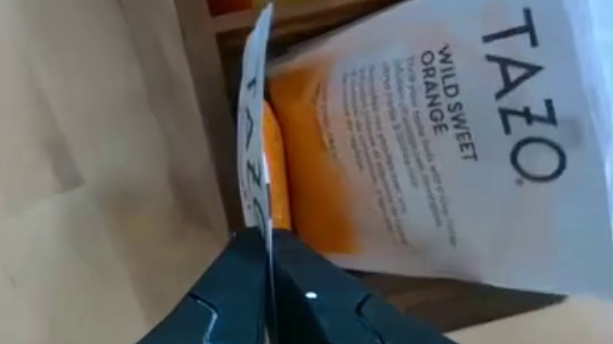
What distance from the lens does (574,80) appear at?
106 mm

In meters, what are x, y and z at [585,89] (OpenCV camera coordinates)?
(0.052, -0.016, 0.106)

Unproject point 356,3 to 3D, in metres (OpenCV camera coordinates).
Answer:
(0.012, -0.043, 0.135)

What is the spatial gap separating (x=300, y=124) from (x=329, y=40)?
23mm

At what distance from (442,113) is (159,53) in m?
0.099

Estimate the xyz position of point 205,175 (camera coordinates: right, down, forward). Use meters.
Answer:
(-0.035, 0.001, 0.175)

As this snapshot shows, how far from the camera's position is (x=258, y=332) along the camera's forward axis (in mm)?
65

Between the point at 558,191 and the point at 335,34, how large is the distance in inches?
2.48

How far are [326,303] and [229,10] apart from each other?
9.9 cm

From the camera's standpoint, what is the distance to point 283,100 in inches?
5.55

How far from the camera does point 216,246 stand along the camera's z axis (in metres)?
0.176

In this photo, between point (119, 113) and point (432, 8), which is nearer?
point (432, 8)

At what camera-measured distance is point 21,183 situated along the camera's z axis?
16.3 centimetres

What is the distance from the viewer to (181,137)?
0.173 metres

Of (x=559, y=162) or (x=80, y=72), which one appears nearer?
(x=559, y=162)

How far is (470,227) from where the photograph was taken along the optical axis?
121 millimetres

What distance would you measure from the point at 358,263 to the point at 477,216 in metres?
0.032

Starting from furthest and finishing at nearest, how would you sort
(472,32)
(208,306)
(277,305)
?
(472,32) → (277,305) → (208,306)

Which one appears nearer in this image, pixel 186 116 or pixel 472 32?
pixel 472 32

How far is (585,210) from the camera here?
0.110 meters

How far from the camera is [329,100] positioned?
131 mm

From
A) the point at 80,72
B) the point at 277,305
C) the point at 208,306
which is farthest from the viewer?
the point at 80,72
